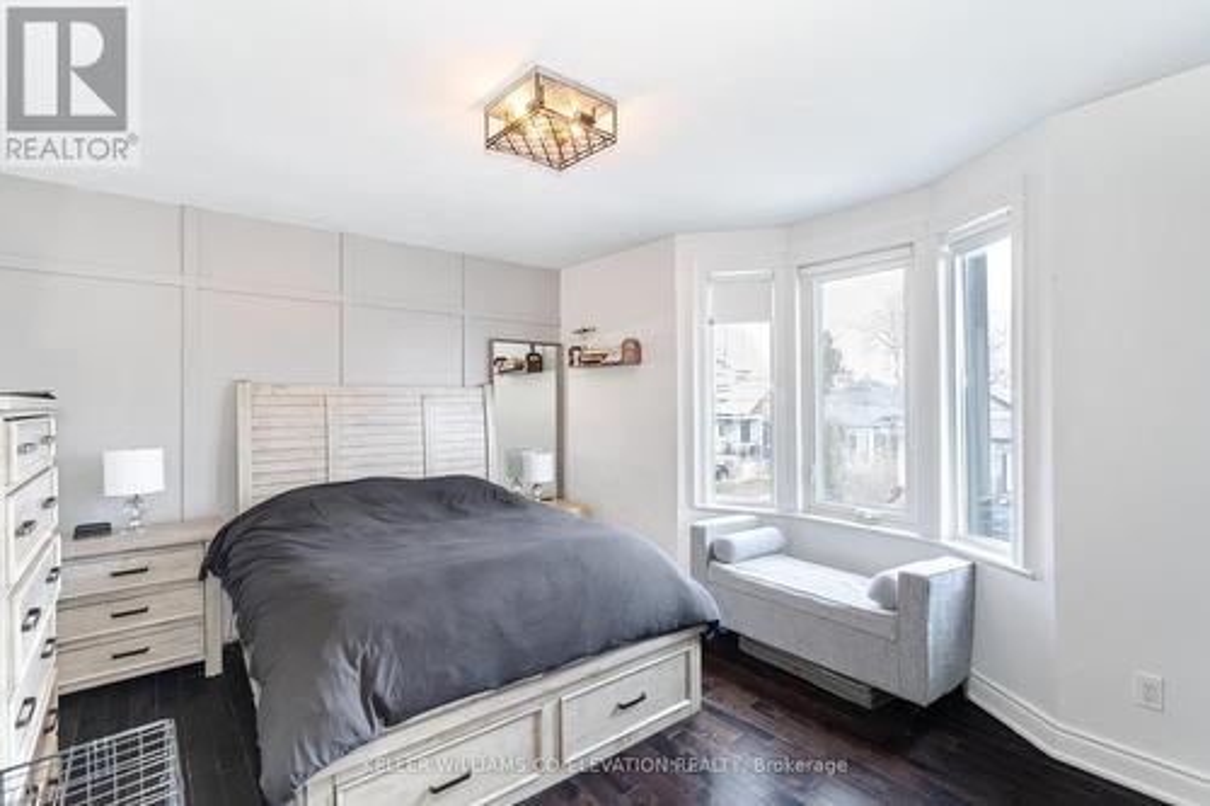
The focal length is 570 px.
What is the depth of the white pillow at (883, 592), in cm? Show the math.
Edges: (890, 569), (890, 610)
Actual size: about 19.0 cm
Size in the image = 610 - 569 = 41 px
Distance from the camera = focal length * actual size / size in the image = 570 * 19.0 / 41 = 264.1 cm
